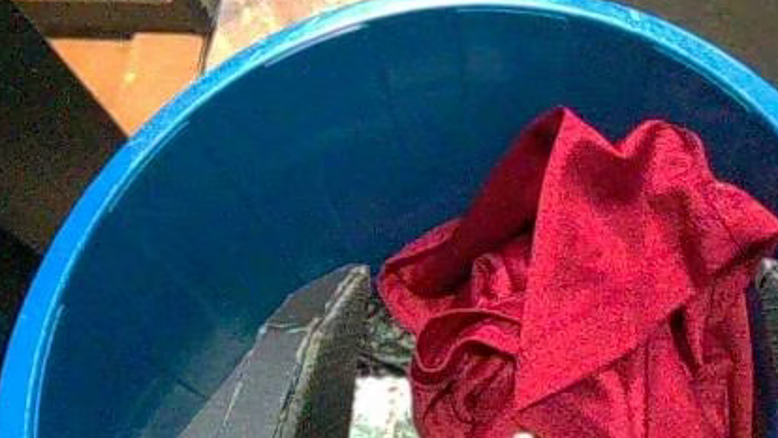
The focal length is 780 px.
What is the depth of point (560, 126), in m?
0.31
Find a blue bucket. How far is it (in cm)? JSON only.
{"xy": [350, 132], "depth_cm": 38.3}
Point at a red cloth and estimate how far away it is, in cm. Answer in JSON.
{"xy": [575, 311], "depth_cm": 29.8}
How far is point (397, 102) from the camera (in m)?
0.38
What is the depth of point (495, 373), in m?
0.33
